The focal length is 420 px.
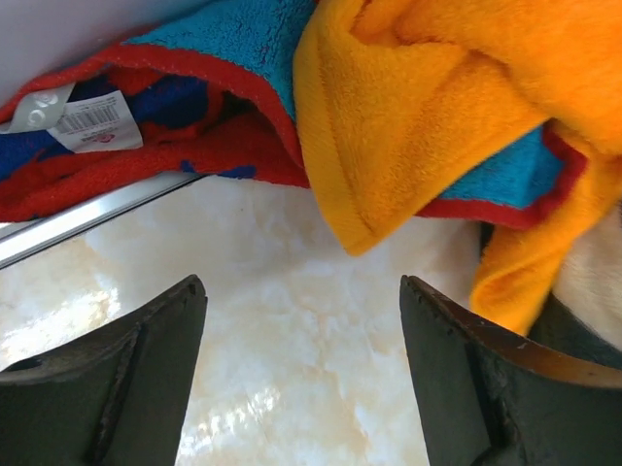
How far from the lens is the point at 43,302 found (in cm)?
15.3

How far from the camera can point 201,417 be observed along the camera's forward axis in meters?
0.176

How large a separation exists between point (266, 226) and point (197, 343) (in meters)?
0.057

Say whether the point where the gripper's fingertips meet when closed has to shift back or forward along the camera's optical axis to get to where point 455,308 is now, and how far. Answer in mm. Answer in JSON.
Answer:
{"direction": "back", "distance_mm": 37}

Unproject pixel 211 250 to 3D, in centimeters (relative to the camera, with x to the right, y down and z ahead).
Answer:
(-4.1, 0.7, 16.9)

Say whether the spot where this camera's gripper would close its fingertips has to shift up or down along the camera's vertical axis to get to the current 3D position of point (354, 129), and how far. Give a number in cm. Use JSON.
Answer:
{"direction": "up", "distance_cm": 5.4}

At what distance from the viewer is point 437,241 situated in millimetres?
199

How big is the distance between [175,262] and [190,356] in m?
0.049

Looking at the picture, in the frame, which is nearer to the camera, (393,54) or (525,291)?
(393,54)

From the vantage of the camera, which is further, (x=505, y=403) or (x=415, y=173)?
(x=415, y=173)

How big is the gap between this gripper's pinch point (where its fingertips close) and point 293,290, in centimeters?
3.3

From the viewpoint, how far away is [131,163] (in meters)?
0.162

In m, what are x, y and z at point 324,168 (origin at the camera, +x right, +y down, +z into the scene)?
(0.005, -0.023, 0.150)

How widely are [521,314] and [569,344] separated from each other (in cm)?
1.9

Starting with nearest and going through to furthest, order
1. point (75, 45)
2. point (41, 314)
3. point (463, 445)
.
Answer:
point (463, 445) < point (75, 45) < point (41, 314)

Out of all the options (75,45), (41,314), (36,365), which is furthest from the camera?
(41,314)

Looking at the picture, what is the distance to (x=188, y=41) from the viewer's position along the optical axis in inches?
5.01

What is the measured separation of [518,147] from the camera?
0.518 feet

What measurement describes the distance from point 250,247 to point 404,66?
9.0 centimetres

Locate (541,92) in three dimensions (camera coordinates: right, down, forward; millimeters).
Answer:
(79, -48, 145)

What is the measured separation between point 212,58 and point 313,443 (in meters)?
0.167

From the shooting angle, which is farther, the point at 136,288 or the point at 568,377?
the point at 136,288

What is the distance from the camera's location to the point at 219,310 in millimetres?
173

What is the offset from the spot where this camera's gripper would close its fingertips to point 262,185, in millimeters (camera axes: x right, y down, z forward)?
(-16, -39, 23)

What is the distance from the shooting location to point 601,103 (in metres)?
0.149

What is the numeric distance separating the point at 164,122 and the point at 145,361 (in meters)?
0.108

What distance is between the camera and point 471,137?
0.154 metres
